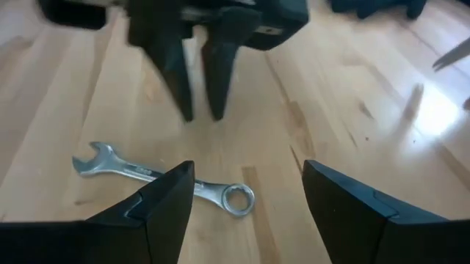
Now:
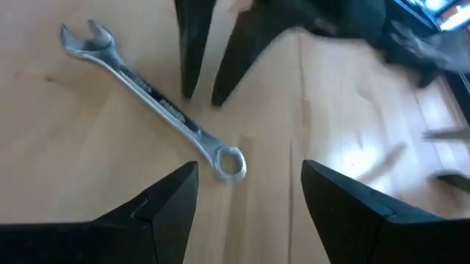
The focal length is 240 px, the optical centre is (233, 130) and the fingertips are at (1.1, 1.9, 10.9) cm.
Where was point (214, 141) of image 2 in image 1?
[218, 186]
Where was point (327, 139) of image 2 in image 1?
[329, 127]
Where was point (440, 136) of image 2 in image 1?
[450, 57]
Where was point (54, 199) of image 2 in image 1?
out of view
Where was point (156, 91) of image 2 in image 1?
[155, 170]
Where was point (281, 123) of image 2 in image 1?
[276, 136]
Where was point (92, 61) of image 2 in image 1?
[102, 173]
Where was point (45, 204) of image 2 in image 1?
out of view
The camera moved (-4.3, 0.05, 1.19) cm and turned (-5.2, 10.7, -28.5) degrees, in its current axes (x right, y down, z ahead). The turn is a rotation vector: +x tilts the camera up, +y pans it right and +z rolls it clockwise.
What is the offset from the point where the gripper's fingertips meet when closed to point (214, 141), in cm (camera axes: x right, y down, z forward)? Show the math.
In image 1: (218, 186)
Lens distortion: small
With the camera's turn undone = (218, 186) rotated by (5.2, -10.7, 28.5) degrees = (154, 141)
Shift in x = 154 - 214 = -60 px
Pixels from centre = 154 - 233 = -79 px
Depth = (focal length * move right - pixels from centre * move ahead) / shift = (240 * (-4.3) - (-79) * 1.19) / (-60) = (-1032 - (-94.01)) / (-60) = -937.99 / (-60) = 15.6 cm
Right of the camera = (x - centre x) * depth / focal length = (214 - 233) * 15.6 / 240 = -1.2 cm
Down from the camera = (y - centre y) * depth / focal length = (141 - 130) * 15.6 / 240 = 0.7 cm
Offset = (right, down, depth) - fingertips = (-1.2, 0.7, 15.6) - (1.1, 1.9, 10.9) = (-2.3, -1.2, 4.7) cm
Between the fingers? no
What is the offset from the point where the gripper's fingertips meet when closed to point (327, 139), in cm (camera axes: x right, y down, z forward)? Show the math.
In image 1: (329, 127)
Lens distortion: small
With the camera's turn undone = (329, 127) rotated by (5.2, -10.7, 28.5) degrees = (277, 140)
Shift in x = 277 - 327 = -50 px
Pixels from centre = 277 - 233 = 44 px
Depth = (focal length * move right - pixels from centre * move ahead) / shift = (240 * (-4.3) - 44 * 1.19) / (-50) = (-1032 - 52.36) / (-50) = -1084.36 / (-50) = 21.7 cm
Right of the camera = (x - centre x) * depth / focal length = (327 - 233) * 21.7 / 240 = 8.5 cm
Down from the camera = (y - centre y) * depth / focal length = (139 - 130) * 21.7 / 240 = 0.8 cm
Offset = (right, down, depth) - fingertips = (8.5, 0.8, 21.7) - (1.1, 1.9, 10.9) = (7.4, -1.1, 10.8) cm
Between the fingers? no
